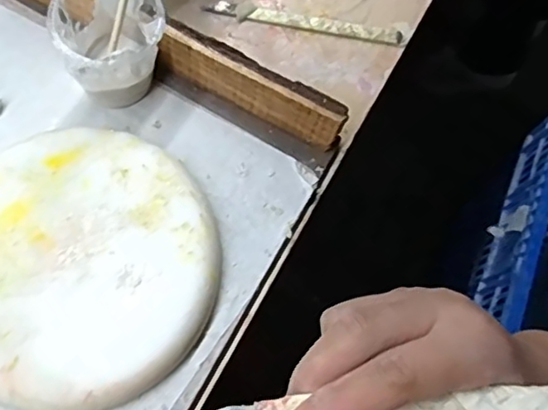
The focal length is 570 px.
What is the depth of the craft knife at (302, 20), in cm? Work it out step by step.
Edges: (203, 5), (403, 38)
Physical size across the line of sight ≈ 15.0 cm
Apparent size = √((403 − 203)² + (38 − 5)²) = 203 px
Distance = focal length × physical size ÷ apparent size = 570 × 15.0 ÷ 203 = 42.1 cm
